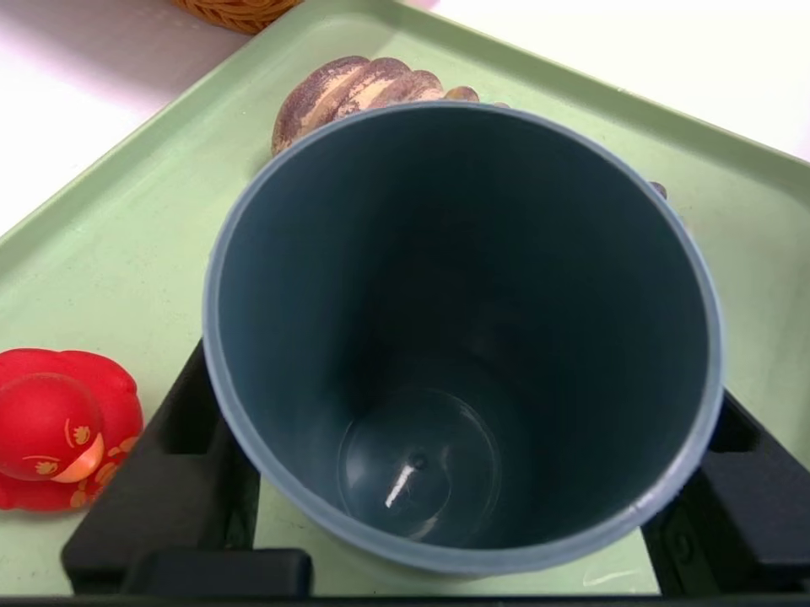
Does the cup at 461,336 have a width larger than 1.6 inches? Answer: Yes.
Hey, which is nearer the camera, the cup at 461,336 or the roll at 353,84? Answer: The cup.
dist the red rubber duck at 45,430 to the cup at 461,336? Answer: Approx. 4.2 inches.
